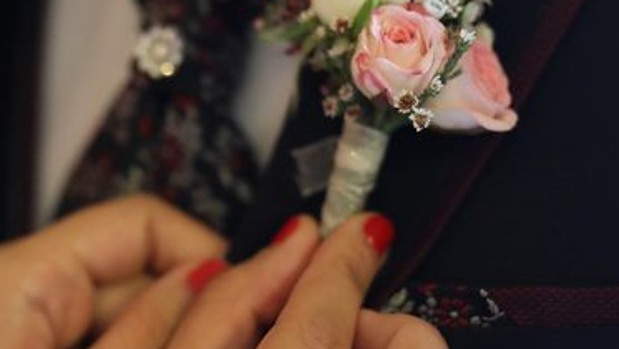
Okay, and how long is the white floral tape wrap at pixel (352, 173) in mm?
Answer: 31 mm
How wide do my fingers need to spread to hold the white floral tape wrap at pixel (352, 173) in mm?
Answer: 12 mm
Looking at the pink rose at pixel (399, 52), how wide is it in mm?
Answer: 26 mm
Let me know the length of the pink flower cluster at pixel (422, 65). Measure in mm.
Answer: 43 mm
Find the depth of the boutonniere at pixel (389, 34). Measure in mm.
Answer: 422 mm
